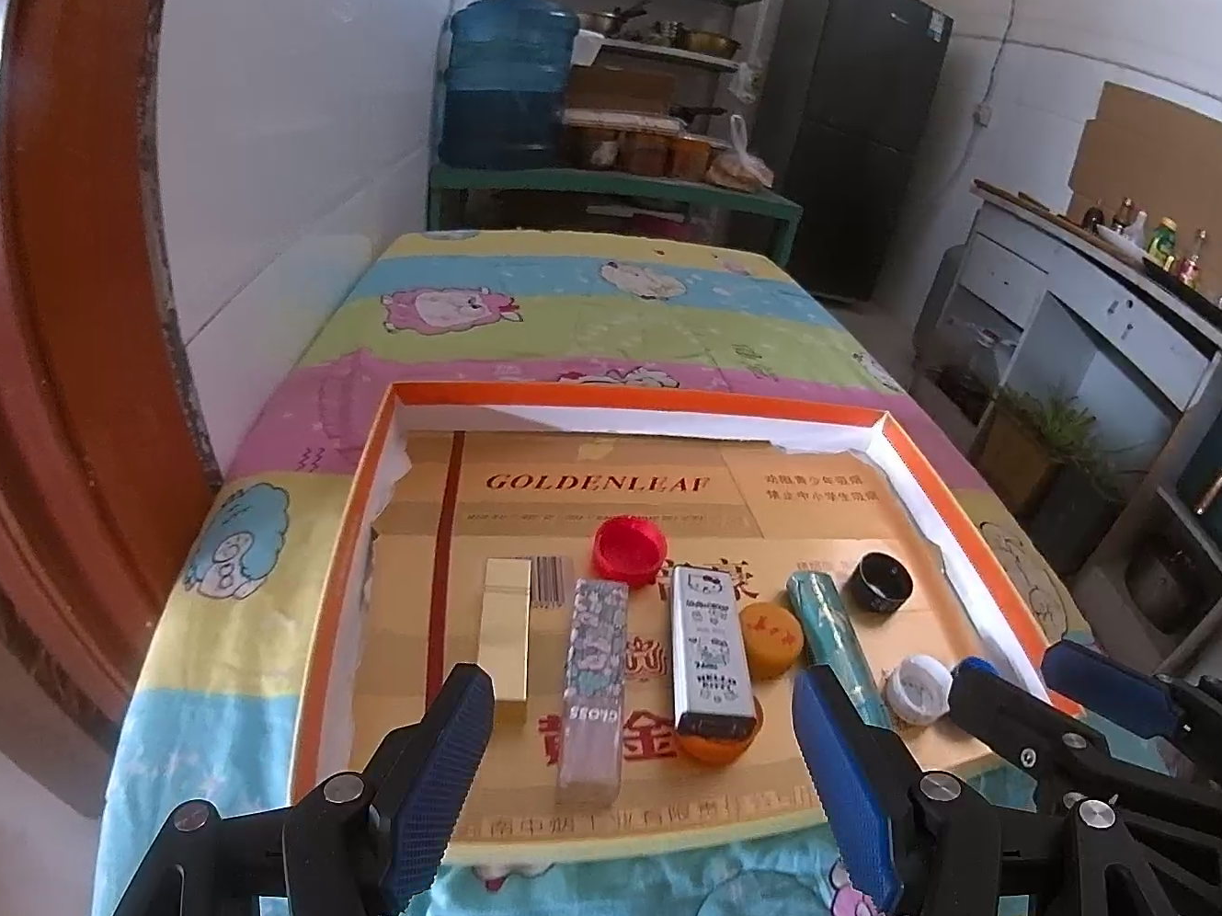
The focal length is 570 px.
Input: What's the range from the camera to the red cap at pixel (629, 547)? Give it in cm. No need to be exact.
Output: 24 cm
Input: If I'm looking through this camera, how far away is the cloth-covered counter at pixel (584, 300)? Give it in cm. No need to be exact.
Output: 47 cm
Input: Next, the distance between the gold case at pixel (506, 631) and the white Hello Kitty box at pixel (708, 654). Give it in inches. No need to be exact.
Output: 3 in
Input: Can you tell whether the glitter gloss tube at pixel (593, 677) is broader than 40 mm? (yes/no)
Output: no
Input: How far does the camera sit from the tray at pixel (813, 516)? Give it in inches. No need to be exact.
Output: 12 in
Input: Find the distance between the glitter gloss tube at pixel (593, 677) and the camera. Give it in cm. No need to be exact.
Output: 18 cm
